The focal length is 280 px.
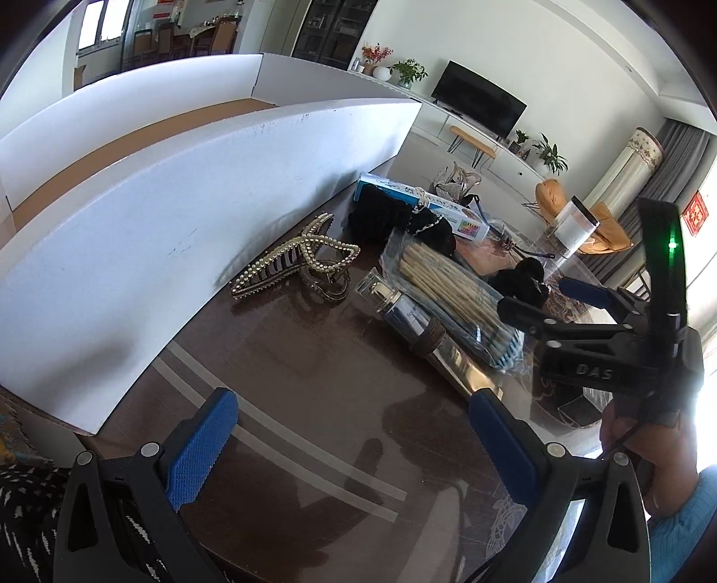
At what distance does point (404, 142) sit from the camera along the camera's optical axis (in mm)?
458

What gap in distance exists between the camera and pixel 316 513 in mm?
109

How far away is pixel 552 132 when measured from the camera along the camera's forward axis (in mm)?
1801

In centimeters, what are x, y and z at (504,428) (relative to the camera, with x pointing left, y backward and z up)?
(-5.3, -7.9, -4.1)

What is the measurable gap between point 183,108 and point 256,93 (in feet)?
0.515

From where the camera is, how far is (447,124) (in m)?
2.172

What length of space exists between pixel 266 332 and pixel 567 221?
1.956ft

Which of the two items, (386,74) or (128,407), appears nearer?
(128,407)

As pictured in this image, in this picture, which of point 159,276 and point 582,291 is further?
point 582,291

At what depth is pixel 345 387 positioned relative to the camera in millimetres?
153

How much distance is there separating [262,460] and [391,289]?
12.3 cm

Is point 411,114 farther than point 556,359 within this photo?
Yes

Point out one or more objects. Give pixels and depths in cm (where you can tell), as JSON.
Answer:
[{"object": "silver bottle", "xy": [417, 320], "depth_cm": 16.7}, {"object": "blue-and-white box", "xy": [390, 190]}, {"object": "white cardboard box wall", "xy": [179, 224], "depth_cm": 9.1}, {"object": "clear cylindrical container", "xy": [571, 224]}]

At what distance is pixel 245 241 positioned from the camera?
0.154 metres

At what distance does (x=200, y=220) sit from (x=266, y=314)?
2.91 inches

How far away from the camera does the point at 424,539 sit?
0.368 ft

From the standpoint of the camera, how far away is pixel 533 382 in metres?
0.209

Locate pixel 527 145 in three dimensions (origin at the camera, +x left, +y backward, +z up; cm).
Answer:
(-182.8, -203.8, 171.4)
